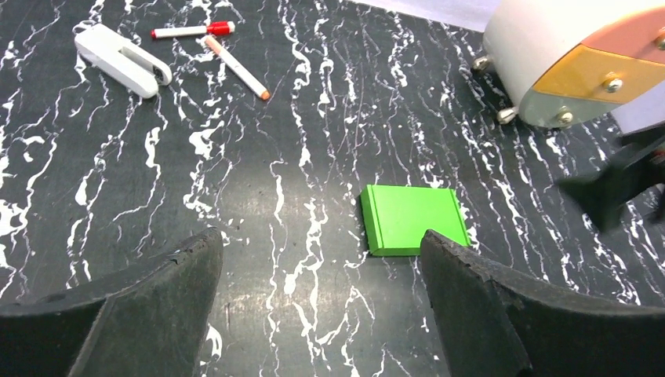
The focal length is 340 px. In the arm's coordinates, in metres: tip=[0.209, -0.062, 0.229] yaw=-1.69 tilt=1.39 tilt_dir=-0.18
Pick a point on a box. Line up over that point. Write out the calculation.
Box: at (405, 211)
Spot straight below the gripper: (253, 312)
Gap right in the picture ≈ 0.166 m
Gap up in the picture ≈ 0.121 m
Picture right, in the arm's axes = (cos(yaw), sin(yaw)) = (cos(-1.69), sin(-1.69)) = (-0.119, -0.993)
Picture up, in the arm's axes = (-sin(yaw), cos(yaw)) = (0.993, -0.119)
Move = gap right × picture right + gap up × picture up = 0.166 × (-0.119, -0.993) + 0.121 × (0.993, -0.119) = (0.100, -0.179) m
New position = tip + move = (0.209, -0.062) + (0.100, -0.179) = (0.309, -0.241) m
Length of the move = √(0.100² + (-0.179)²) = 0.205 m
Lined up already (within 0.02 m)? 0.205 ≥ 0.02, so no
